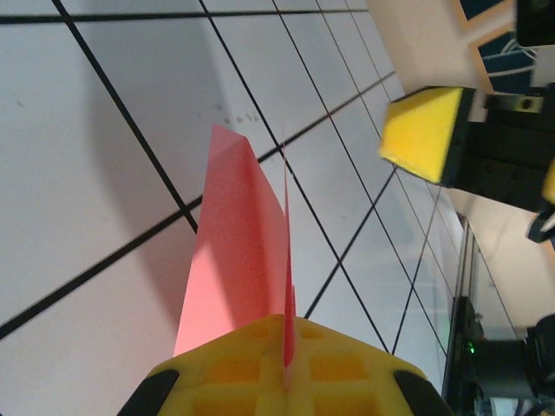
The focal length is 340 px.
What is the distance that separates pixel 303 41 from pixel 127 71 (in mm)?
209

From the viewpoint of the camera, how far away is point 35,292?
117 millimetres

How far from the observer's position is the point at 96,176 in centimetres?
14.3

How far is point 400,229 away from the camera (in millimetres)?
380

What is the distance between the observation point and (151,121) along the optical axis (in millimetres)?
171

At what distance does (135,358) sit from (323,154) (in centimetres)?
21.5

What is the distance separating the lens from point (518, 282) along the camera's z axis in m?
0.66

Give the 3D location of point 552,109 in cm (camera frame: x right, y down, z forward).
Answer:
(15.0, -5.4, 18.4)

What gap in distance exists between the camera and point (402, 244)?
1.231 ft

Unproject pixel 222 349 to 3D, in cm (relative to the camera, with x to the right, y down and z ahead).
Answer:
(-1.1, 3.0, 7.2)

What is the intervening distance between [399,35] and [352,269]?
1.542ft

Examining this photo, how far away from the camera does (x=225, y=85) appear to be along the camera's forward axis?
0.726 feet

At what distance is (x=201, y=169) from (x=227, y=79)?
74mm

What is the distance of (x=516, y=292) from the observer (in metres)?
0.67

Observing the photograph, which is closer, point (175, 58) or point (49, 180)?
point (49, 180)

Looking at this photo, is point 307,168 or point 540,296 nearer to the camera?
point 307,168

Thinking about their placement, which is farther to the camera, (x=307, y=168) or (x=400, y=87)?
(x=400, y=87)
